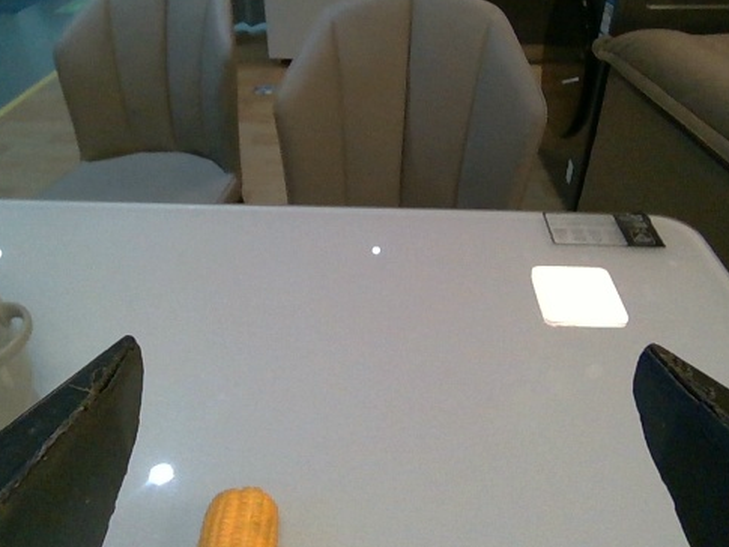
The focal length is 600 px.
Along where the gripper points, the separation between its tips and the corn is fifteen centimetres.
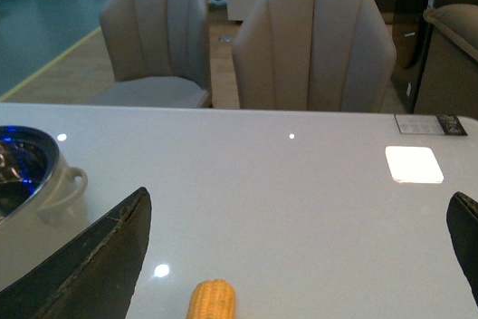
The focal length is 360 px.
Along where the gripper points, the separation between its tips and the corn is fifteen centimetres.
